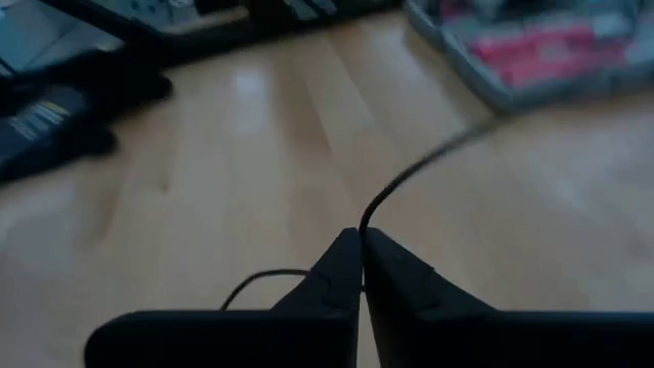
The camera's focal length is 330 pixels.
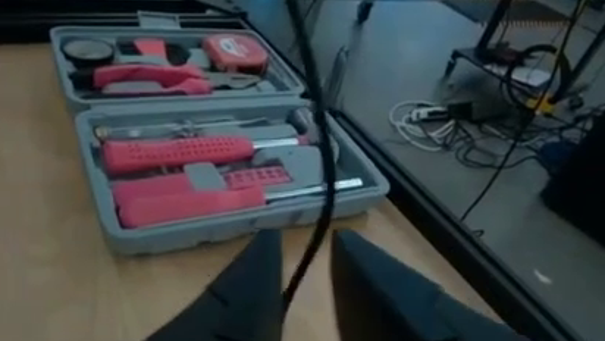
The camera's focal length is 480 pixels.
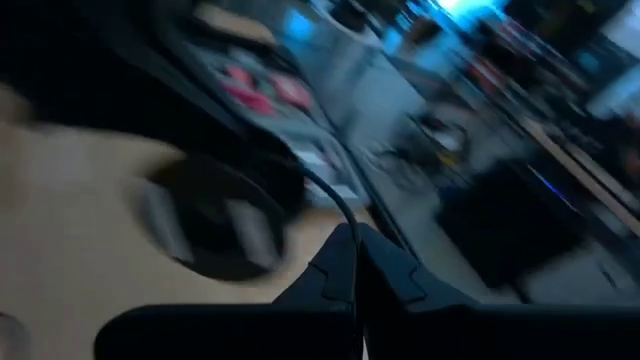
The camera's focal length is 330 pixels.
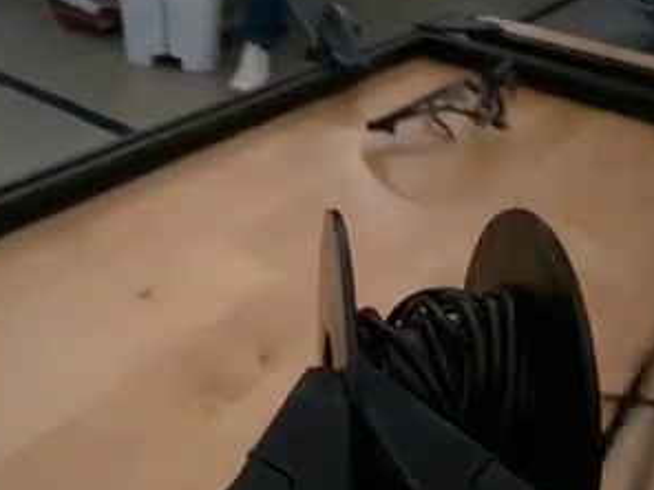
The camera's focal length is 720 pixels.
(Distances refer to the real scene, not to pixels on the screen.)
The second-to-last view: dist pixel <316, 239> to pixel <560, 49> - 261.4 centimetres
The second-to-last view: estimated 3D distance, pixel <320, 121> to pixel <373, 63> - 329.0 centimetres
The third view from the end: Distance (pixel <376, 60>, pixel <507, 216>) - 113.0 centimetres
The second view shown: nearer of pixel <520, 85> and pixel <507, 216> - Pixel <507, 216>
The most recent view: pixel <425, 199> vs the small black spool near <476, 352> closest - The small black spool near <476, 352>
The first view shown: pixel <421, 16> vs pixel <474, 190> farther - Pixel <421, 16>
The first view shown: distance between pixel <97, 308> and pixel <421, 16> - 38.6 centimetres
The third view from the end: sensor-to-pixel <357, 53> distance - 260.2 centimetres
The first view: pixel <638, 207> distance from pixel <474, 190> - 8.5 centimetres
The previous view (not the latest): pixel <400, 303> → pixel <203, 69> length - 12.3 centimetres
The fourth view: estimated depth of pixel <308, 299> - 34.4 centimetres
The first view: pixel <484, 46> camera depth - 28.7 centimetres
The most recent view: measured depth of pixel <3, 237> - 36.4 centimetres
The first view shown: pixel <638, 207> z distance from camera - 18.2 centimetres
